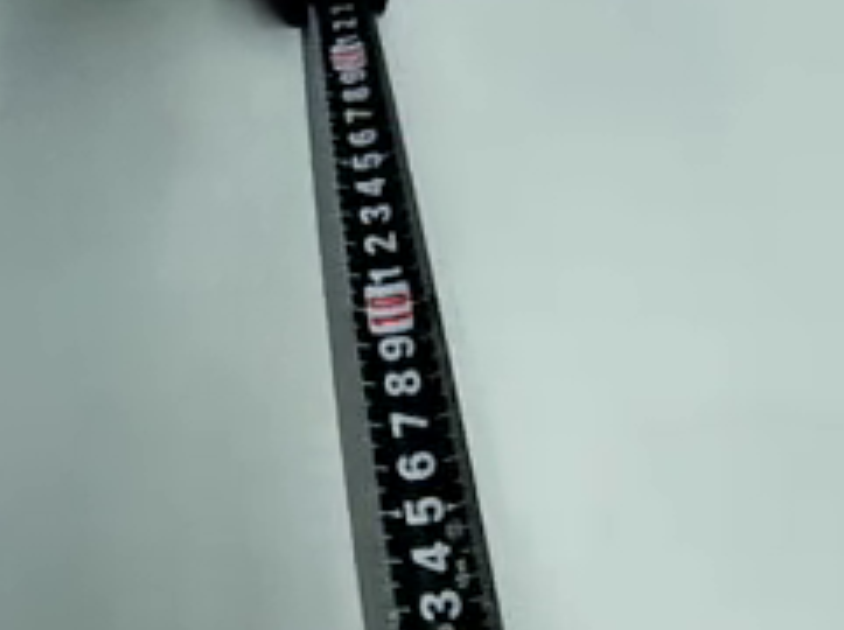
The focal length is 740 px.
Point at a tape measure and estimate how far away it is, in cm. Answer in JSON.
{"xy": [418, 523], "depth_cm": 15.2}
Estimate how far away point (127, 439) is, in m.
0.169
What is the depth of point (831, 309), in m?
0.173
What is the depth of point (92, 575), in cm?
15.5
